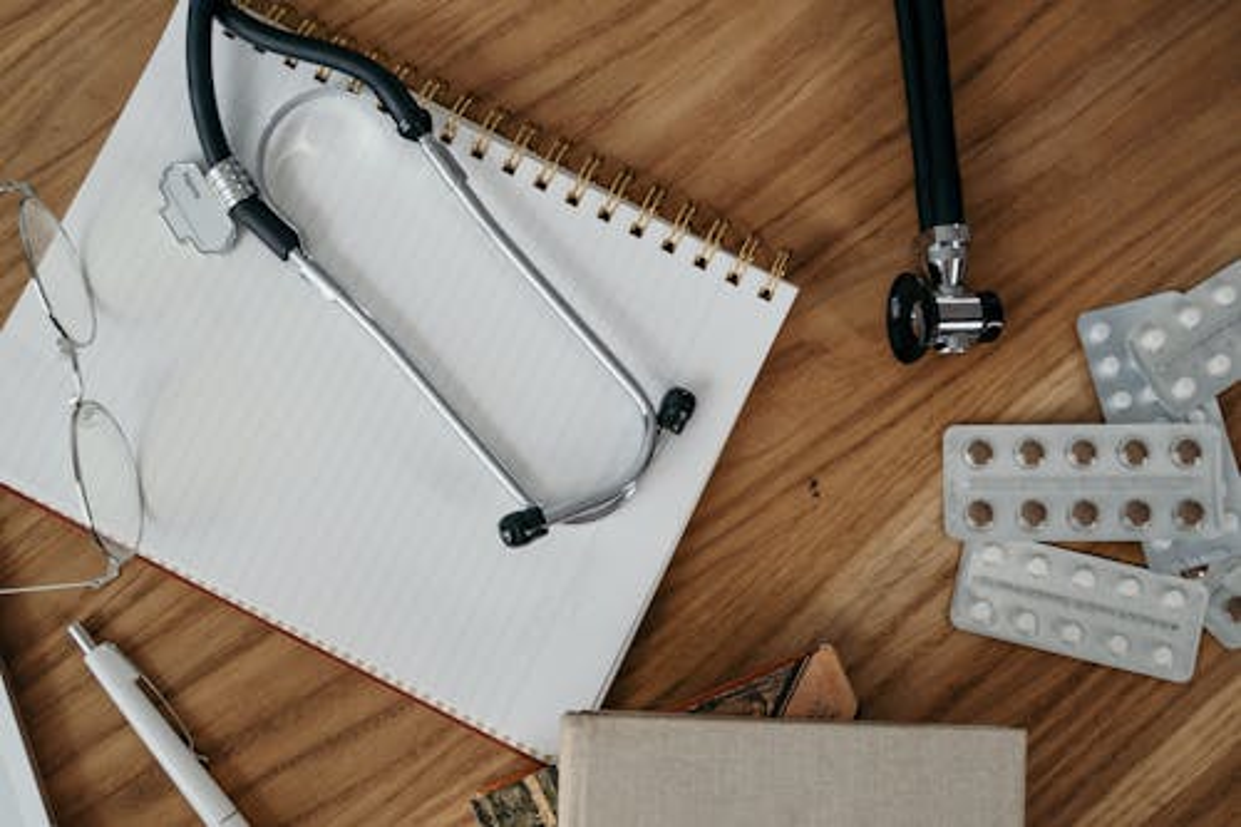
Work out how far the pen clip is from the camera's viewpoint. (Unit: metres)
0.553 meters
Depth estimate for the blister pack of pills at <1083, 483>, please. (Unit: metres)
0.544 meters
distance from camera to the eyeglass lens at <58, 271>? (Unit: metres)
0.561 meters
In this picture, how far from the camera is the white pen? (Unit: metres)
0.546 meters
How far away does pixel <770, 175> sit from the point where this was shot? (Unit: metres)
0.555 meters
How far back from the lens is pixel <500, 624>? (Unit: metres)
0.547 meters
I'm wondering how far the eyeglass lens at <58, 271> is from the pen clip at <170, 716>. (Unit: metres)
0.152 meters
Give me the depth of pixel <835, 669>. (Unit: metres)
0.532 meters
